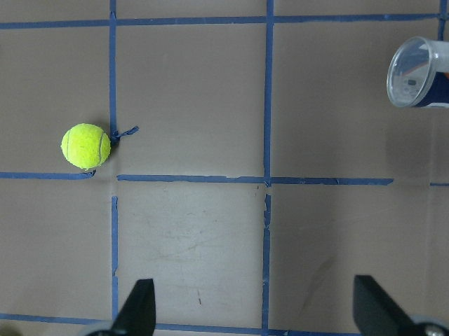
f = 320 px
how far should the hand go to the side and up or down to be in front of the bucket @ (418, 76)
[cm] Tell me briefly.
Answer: Shift it 21.0 centimeters to the right and 14.1 centimeters up.
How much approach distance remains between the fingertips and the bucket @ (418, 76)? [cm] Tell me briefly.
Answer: That'd be 22.9 centimeters.
